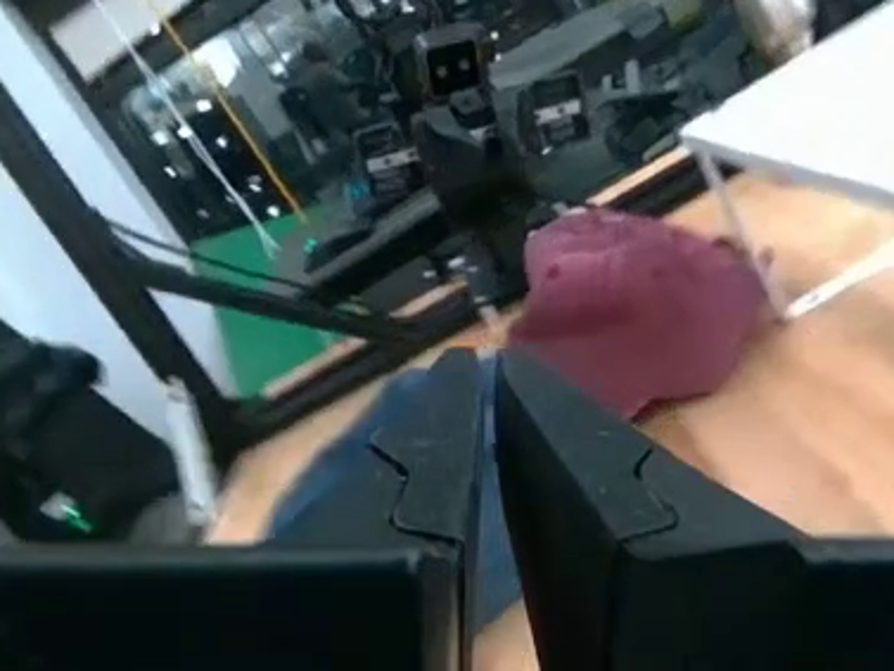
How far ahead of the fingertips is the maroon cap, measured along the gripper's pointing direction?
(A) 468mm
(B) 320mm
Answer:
(B) 320mm
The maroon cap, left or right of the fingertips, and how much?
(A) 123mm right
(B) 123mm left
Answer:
(A) 123mm right
